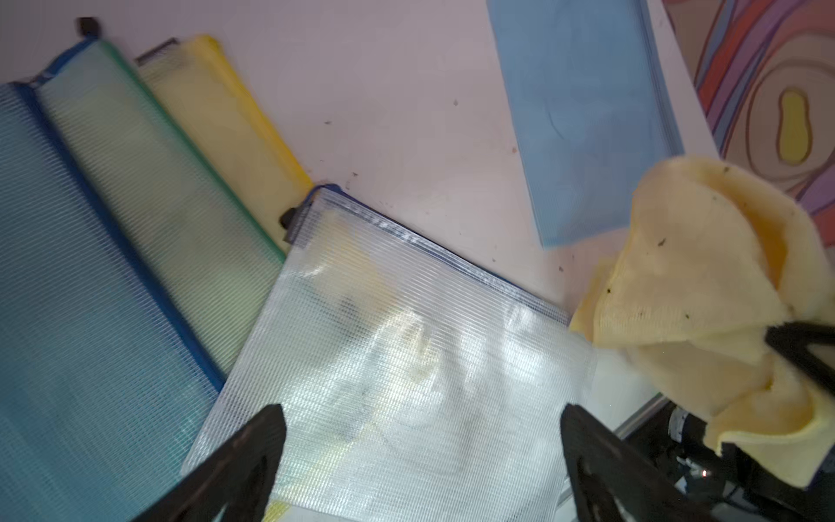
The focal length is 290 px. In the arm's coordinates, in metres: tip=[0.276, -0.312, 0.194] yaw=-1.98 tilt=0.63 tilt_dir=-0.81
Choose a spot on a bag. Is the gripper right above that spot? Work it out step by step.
Bag: pixel (407, 353)
Where the gripper would land: (363, 338)
Gap right in the picture ~ 0.040 m
Gap up in the picture ~ -0.015 m
Picture right, in the arm's axes = (cos(yaw), sin(yaw)) = (cos(-1.98), sin(-1.98)) = (-0.398, -0.917)
Picture up, in the arm's axes = (-sin(yaw), cos(yaw)) = (0.917, -0.398)
Move = gap right * picture right + gap up * picture up = 0.040 * (-0.398, -0.917) + (-0.015) * (0.917, -0.398) = (-0.030, -0.031) m
New position = tip + move = (0.276, -0.312) + (-0.030, -0.031) = (0.246, -0.343) m
Distance to move = sqrt((-0.030)**2 + (-0.031)**2) = 0.043 m
Lined up (within 0.02 m)? 0.043 >= 0.02, so no
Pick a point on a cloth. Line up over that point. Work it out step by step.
Cloth: pixel (692, 279)
Where the gripper would land: (363, 338)
Gap right in the picture ~ 0.234 m
Gap up in the picture ~ 0.047 m
Picture right, in the arm's axes = (cos(yaw), sin(yaw)) = (cos(-1.98), sin(-1.98)) = (-0.398, -0.917)
Picture up, in the arm's axes = (-sin(yaw), cos(yaw)) = (0.917, -0.398)
Move = gap right * picture right + gap up * picture up = 0.234 * (-0.398, -0.917) + 0.047 * (0.917, -0.398) = (-0.050, -0.233) m
New position = tip + move = (0.276, -0.312) + (-0.050, -0.233) = (0.226, -0.545) m
Distance to move = sqrt((-0.050)**2 + (-0.233)**2) = 0.238 m
Lined up to begin with (within 0.02 m)? 0.238 >= 0.02, so no
